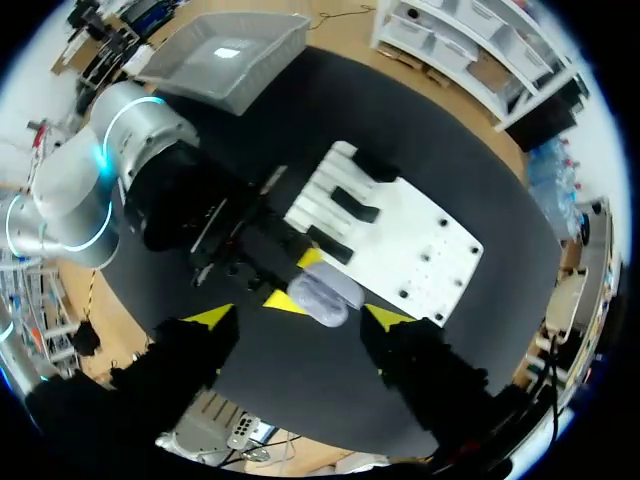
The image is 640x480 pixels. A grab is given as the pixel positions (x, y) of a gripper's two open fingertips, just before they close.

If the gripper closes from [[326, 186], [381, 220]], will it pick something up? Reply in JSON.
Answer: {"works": true}

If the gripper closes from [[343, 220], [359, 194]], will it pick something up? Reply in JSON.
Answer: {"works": true}

